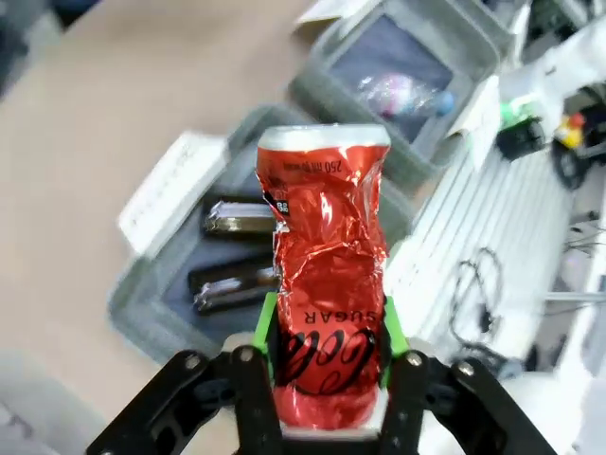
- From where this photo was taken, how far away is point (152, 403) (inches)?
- 3.3 inches
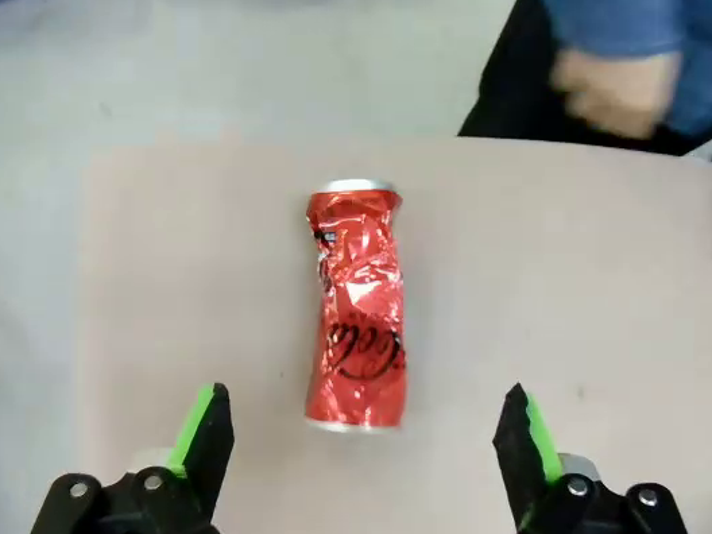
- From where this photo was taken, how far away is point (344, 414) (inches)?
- 9.0 inches
